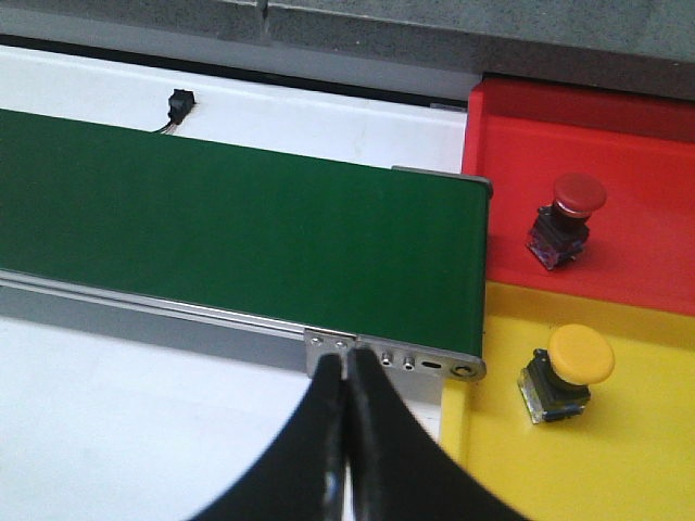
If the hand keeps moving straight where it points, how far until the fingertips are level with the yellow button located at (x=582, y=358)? 17.6 cm.
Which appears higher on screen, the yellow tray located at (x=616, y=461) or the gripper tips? The gripper tips.
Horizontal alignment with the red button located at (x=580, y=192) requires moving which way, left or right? Right.
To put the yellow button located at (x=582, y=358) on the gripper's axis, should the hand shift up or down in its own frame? Down.
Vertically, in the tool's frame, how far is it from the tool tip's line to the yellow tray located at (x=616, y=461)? 18.4 cm down.
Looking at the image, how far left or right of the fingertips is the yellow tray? 17.3 cm to the right.
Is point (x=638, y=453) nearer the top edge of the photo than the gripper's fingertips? No.
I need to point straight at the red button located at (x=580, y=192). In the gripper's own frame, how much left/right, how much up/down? 16.7 cm to the right / 2.9 cm down.
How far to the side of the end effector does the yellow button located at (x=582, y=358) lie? 13.5 cm to the right.
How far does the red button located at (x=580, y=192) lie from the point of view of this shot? 39.3 cm.
